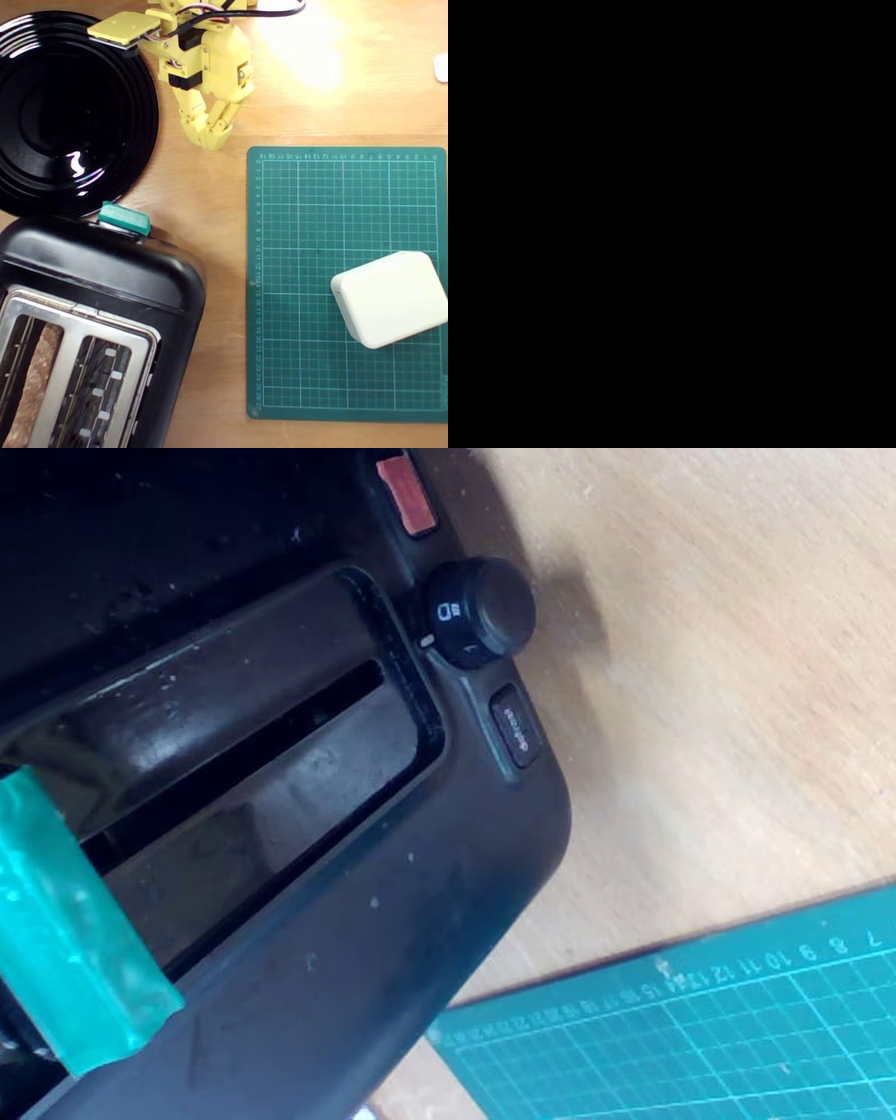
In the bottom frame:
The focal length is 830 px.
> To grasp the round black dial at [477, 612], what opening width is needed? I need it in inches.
Width-wise, the round black dial at [477, 612] comes in at 1.6 in.
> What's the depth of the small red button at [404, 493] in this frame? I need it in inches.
Looking through the camera, the small red button at [404, 493] is about 11.6 in away.
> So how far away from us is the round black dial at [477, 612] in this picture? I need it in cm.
The round black dial at [477, 612] has a depth from the camera of 28.2 cm.
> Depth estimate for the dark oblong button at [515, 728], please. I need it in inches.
The distance from the camera to the dark oblong button at [515, 728] is 12.4 in.
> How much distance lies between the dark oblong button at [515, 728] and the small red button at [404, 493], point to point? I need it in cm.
A straight line from the dark oblong button at [515, 728] to the small red button at [404, 493] would be 9.3 cm long.
